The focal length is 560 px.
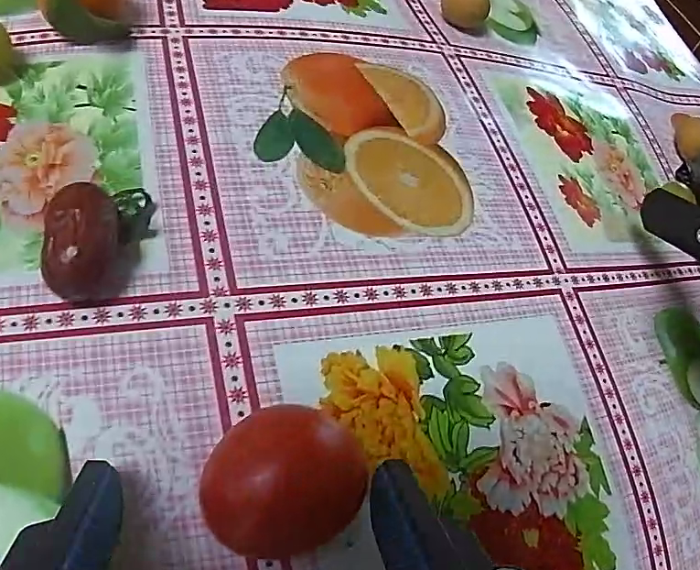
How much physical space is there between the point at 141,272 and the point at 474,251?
0.11 metres

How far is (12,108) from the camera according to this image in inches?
6.15

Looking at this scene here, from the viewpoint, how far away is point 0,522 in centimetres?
10.0

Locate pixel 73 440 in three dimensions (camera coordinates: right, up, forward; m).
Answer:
(-0.063, -0.036, 0.116)

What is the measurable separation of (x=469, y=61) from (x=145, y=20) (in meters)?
0.14

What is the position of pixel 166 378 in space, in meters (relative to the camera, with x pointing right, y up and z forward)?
(-0.045, -0.023, 0.132)

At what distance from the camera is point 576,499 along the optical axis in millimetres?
152

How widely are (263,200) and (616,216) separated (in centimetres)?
15.7

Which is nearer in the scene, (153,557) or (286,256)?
(153,557)

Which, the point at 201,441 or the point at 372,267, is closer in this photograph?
the point at 201,441

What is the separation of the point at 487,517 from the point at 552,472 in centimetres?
2.8

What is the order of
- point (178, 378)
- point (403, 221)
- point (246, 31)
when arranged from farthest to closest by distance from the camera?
1. point (246, 31)
2. point (403, 221)
3. point (178, 378)

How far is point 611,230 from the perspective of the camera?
0.22m

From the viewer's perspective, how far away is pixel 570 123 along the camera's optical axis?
25.2 centimetres

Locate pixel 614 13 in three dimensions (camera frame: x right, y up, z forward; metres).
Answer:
(0.201, 0.197, 0.347)

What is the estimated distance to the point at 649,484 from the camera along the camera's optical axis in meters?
0.16

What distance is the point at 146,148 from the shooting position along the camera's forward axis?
0.540 ft

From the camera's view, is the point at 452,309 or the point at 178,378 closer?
the point at 178,378

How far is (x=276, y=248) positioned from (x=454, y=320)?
2.26 inches

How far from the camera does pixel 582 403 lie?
171 mm

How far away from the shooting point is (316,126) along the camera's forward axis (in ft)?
0.63

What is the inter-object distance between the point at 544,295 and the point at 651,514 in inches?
3.29

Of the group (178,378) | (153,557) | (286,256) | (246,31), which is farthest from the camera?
(246,31)
